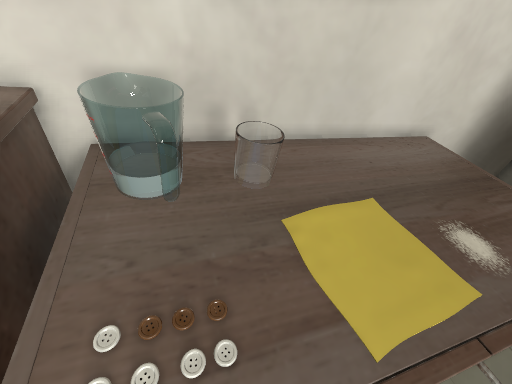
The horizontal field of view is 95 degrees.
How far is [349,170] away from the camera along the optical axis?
50.7 centimetres

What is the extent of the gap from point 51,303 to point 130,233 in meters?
0.100

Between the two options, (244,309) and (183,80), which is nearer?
(244,309)

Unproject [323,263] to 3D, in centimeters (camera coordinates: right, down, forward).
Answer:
(8.9, 9.5, 31.1)

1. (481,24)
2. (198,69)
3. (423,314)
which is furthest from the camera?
(481,24)

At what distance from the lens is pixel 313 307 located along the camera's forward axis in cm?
26.5

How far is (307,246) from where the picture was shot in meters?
0.329

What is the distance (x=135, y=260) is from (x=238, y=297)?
0.423 ft

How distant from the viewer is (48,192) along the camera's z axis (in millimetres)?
401

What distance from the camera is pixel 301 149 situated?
548mm

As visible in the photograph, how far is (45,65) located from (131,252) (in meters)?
0.319

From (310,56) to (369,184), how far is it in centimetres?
28.2

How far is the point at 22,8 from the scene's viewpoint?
31.0 cm

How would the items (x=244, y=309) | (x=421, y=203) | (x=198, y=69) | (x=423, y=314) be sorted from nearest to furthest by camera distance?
(x=244, y=309) < (x=423, y=314) < (x=198, y=69) < (x=421, y=203)

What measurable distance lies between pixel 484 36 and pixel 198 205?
2.541 feet

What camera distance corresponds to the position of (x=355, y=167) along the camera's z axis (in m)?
0.520

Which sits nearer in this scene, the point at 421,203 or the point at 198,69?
the point at 198,69

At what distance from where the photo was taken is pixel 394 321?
0.265 m

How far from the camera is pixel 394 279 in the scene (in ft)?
1.012

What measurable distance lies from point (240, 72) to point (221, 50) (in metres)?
0.051

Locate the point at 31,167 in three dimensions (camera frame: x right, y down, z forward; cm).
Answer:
(-34.4, -3.8, 36.0)

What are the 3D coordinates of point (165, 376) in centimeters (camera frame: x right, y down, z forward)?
(-7.7, 15.7, 20.0)

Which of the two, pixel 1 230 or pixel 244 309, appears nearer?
pixel 244 309
